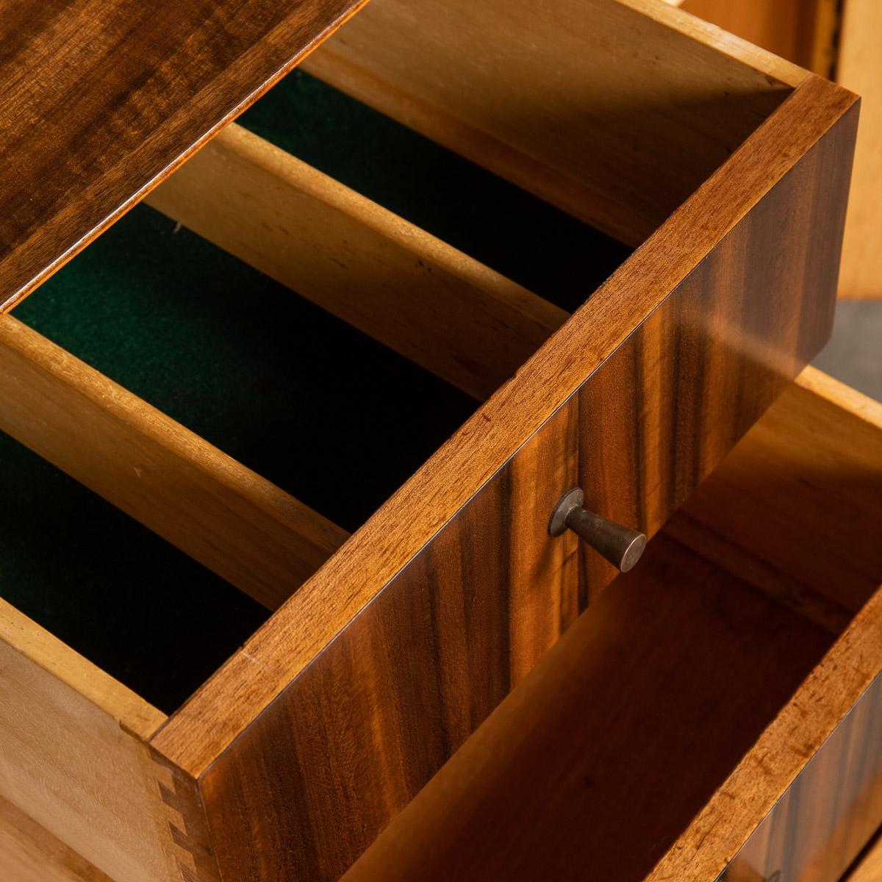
Along the viewing direction, how far away is the knob shaft? I need it in meters.
0.663 meters
Check whether the distance from the camera to the drawer lip edge at (511, 397) is below 1 meter.
yes
i need the depth for pixel (48, 717)
I need it in meters.
0.652 meters
Give the depth of pixel (618, 175) relative to the camera. I need it in meters.
0.833 meters
Estimate the distance between the camera and pixel (864, 748). I need it in meters.
0.683 meters
